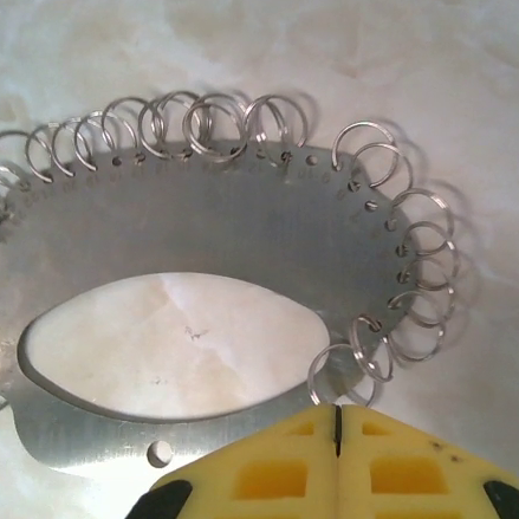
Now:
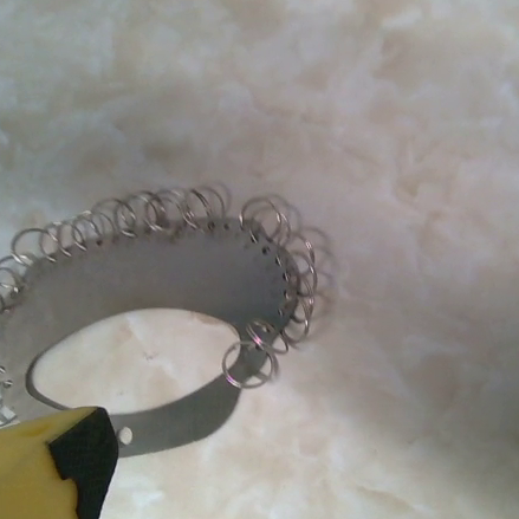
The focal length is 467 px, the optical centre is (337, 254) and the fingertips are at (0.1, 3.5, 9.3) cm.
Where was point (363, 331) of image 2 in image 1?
[511, 328]
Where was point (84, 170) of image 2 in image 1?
[81, 42]
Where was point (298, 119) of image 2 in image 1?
out of view
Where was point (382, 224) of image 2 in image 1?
out of view
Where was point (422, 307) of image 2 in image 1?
out of view
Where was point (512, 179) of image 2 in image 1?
out of view
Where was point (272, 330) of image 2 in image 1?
[381, 329]
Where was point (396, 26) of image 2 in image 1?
out of view
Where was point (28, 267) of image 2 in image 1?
[11, 188]
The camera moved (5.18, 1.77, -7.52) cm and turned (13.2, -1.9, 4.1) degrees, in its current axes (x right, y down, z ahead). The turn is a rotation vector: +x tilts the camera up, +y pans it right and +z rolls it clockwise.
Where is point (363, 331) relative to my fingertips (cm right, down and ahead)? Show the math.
In image 1: (511, 328)
Lens distortion: small
With the camera's turn undone = (511, 328) rotated by (-13.2, 1.9, -4.1) degrees = (550, 432)
Shift in x = 550 − 363 = 187 px
Pixels from centre = 550 − 337 = 213 px
Depth = (focal length × move right − pixels from centre × move ahead) / shift = (467 × 5.18 − 213 × (-7.52)) / 187 = (2419.06 − (-1601.76)) / 187 = 4020.82 / 187 = 21.5 cm
Right of the camera = (x − centre x) × depth / focal length = (363 − 337) × 21.5 / 467 = 1.2 cm
Down from the camera = (y − centre y) × depth / focal length = (331 − 254) × 21.5 / 467 = 3.5 cm
Offset = (right, down, depth) − fingertips = (1.2, 3.5, 21.5) − (0.1, 3.5, 9.3) = (1.1, 0.0, 12.2) cm
Between the fingers? no
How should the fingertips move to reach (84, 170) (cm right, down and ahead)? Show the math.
In image 1: (81, 42)
Lens distortion: small
With the camera's turn undone = (81, 42) rotated by (-13.2, 1.9, -4.1) degrees = (108, 180)
Shift in x = 108 − 84 = 24 px
Pixels from centre = 108 − 337 = -229 px
Depth = (focal length × move right − pixels from centre × move ahead) / shift = (467 × 5.18 − (-229) × (-7.52)) / 24 = (2419.06 − 1722.08) / 24 = 696.98 / 24 = 29.0 cm
Right of the camera ≈ -15.9 cm
Down from the camera ≈ -5.3 cm
Offset = (right, down, depth) − fingertips = (-15.9, -5.3, 29.0) − (0.1, 3.5, 9.3) = (-16.0, -8.8, 19.7) cm
Between the fingers? no
